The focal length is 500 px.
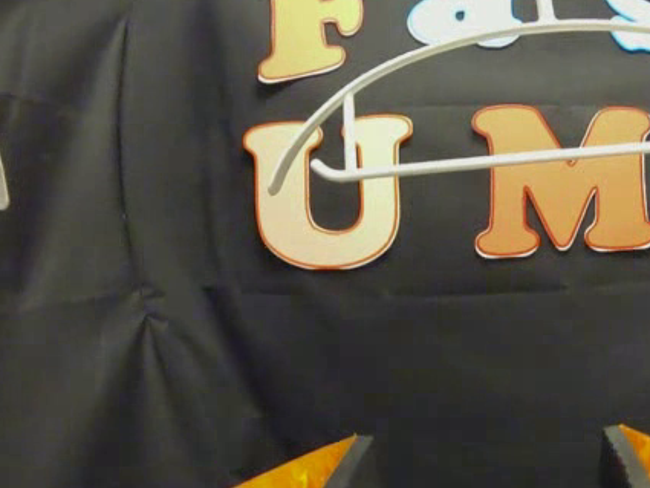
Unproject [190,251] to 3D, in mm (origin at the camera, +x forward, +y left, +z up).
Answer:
(929, 265, -19)

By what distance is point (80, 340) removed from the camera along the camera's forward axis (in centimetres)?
73.7

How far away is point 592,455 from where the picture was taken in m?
0.71

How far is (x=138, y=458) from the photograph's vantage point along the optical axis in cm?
75.2

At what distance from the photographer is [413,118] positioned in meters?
0.86

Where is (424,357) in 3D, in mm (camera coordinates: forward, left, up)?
(797, -160, -219)

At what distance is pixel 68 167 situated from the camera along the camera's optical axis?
0.79 metres

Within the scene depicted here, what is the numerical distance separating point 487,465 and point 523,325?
306 mm

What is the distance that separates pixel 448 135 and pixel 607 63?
1.197 feet

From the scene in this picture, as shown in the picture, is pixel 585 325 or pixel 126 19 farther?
pixel 126 19

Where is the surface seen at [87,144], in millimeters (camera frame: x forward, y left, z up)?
(844, 468, 196)

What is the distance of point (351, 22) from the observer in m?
0.87

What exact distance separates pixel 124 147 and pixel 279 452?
2.391 ft

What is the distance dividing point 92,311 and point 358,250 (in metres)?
0.49

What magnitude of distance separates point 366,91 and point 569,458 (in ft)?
2.82

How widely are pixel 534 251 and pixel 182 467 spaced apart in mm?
791

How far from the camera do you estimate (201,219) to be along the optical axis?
94.6 centimetres

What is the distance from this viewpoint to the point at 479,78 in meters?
0.83

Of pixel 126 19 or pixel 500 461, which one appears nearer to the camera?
pixel 500 461

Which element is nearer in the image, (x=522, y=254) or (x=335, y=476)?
(x=335, y=476)

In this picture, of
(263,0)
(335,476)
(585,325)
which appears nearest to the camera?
(335,476)

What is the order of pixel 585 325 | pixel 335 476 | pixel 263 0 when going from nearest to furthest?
pixel 335 476 → pixel 585 325 → pixel 263 0

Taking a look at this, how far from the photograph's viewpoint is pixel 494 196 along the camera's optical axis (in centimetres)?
78.8
